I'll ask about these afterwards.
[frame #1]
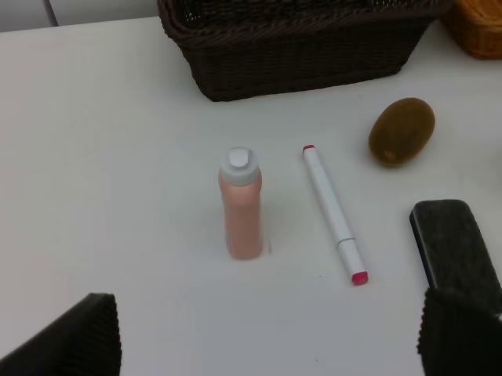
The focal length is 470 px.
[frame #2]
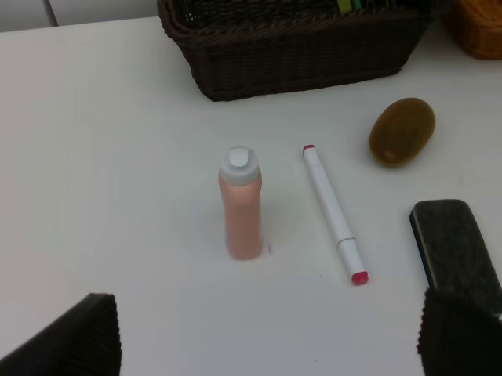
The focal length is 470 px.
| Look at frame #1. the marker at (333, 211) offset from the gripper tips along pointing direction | 29.9 cm. |
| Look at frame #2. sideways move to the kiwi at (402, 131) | Right: 14.1 cm. |
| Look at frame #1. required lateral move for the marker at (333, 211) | Right. |
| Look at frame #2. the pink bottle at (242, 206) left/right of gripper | Left. |
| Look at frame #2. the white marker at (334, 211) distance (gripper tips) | 32.8 cm. |
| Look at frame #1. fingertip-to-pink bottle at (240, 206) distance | 24.4 cm. |
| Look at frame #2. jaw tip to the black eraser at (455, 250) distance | 33.5 cm. |
